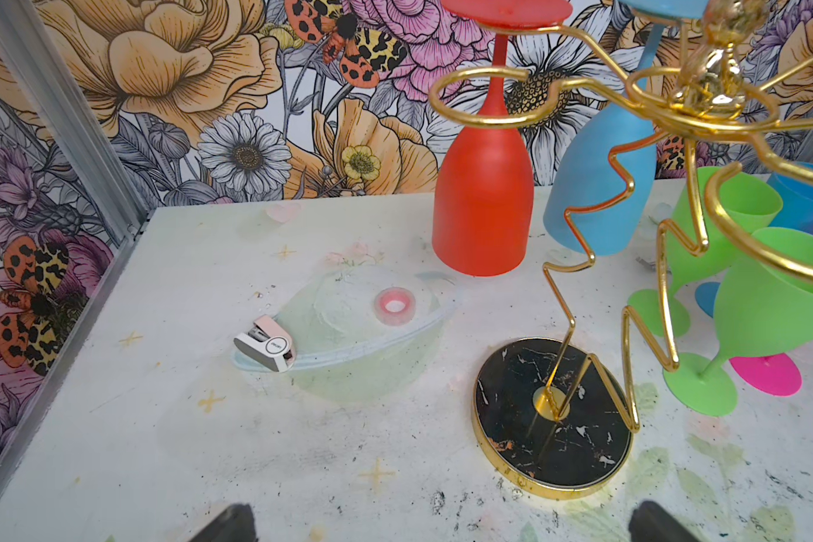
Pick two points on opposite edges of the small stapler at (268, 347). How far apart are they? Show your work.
True size ≈ 6.1 cm
Opposite edges: (250, 329), (289, 367)
Size in pixels = sqrt((289 - 250)^2 + (367 - 329)^2) = 54 px
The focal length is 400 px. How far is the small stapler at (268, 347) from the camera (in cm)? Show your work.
Distance = focal length * true size / size in pixels = 400 * 6.1 / 54 = 45.2 cm
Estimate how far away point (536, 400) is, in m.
0.388
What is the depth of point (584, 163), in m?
0.314
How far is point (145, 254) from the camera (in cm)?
53.1
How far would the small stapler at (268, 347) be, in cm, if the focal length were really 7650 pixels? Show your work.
Distance = focal length * true size / size in pixels = 7650 * 6.1 / 54 = 864.2 cm
